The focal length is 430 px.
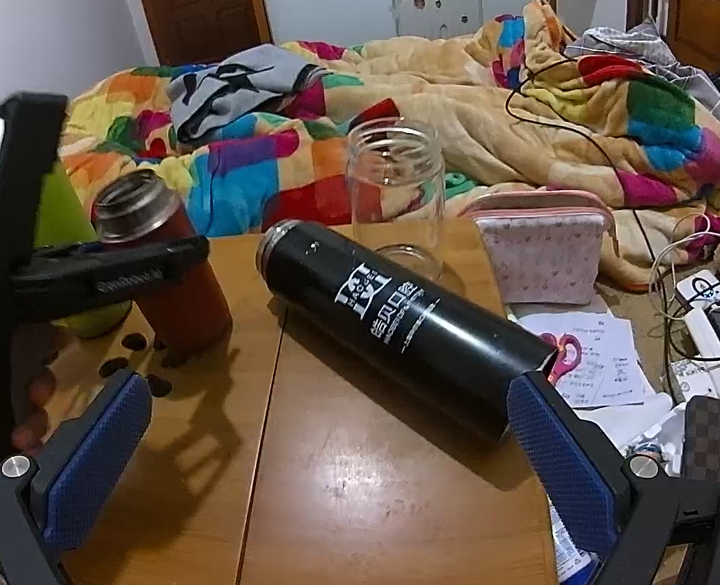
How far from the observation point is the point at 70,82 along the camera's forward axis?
1623 millimetres

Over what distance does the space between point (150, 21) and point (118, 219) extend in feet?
9.74

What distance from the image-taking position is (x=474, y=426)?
20.9 centimetres

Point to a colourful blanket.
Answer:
(462, 92)

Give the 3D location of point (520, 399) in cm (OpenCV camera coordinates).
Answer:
(4.4, 3.0, 10.9)

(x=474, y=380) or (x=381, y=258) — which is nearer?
(x=474, y=380)

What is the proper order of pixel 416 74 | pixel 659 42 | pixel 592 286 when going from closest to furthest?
1. pixel 592 286
2. pixel 659 42
3. pixel 416 74

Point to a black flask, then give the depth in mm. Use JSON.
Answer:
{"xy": [405, 324], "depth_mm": 226}

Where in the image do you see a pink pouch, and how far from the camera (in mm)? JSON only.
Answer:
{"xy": [543, 248], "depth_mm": 473}

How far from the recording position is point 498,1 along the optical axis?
1738 mm

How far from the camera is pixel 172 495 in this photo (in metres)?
0.22

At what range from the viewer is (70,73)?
161.5 cm

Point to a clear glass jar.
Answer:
(398, 193)

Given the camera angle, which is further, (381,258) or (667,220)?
(667,220)

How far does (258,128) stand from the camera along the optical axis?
0.69 m

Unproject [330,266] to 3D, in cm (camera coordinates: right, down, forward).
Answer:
(-1.8, -1.6, 26.2)

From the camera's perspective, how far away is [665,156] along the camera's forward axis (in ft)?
1.74

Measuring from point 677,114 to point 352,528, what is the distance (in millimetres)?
716

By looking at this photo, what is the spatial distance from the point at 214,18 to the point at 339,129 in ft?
7.83

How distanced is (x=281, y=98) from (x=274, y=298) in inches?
22.84

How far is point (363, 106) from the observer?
0.74 meters
